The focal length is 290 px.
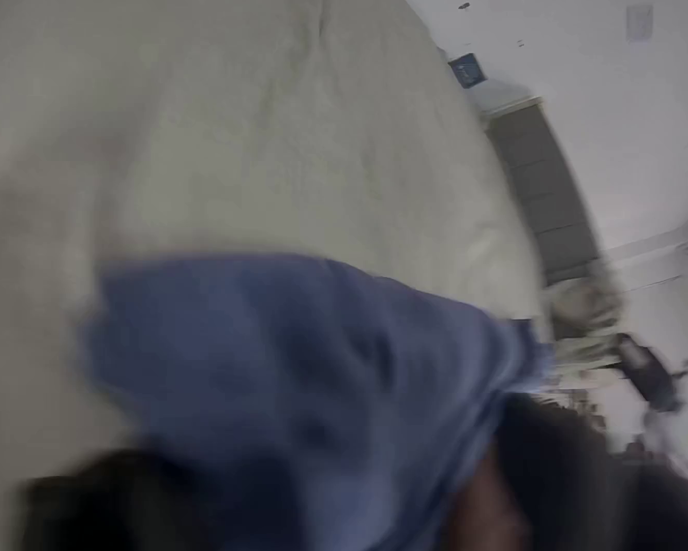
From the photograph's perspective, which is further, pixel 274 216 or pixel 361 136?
pixel 361 136

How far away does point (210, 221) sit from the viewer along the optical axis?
0.325 ft

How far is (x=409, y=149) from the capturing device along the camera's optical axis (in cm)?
26.5

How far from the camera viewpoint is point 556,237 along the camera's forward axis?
0.892m

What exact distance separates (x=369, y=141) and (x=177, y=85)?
0.144 meters

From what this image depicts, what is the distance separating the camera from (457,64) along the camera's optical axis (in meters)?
0.979

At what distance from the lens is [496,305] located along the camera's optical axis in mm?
402

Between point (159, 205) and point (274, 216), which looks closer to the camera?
point (159, 205)

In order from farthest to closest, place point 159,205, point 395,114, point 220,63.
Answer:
1. point 395,114
2. point 220,63
3. point 159,205

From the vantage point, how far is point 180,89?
9.1cm

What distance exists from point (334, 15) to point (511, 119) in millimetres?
1259

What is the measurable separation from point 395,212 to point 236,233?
0.456 ft

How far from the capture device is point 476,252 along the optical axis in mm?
372

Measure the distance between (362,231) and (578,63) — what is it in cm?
156.6

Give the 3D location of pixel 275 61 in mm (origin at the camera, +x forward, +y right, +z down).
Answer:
(136, -42, -120)

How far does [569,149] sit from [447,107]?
165.4 cm

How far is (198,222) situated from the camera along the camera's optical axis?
0.095 m

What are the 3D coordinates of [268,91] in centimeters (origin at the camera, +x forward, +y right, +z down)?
(13.0, -4.1, -9.4)

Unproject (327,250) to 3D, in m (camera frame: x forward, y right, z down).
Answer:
(0.146, -0.008, -0.012)

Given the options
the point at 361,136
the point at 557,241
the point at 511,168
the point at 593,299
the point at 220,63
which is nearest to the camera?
the point at 220,63

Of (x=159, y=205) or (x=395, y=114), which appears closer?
(x=159, y=205)

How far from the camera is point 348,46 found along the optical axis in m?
0.211

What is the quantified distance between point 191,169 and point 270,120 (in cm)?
5.5
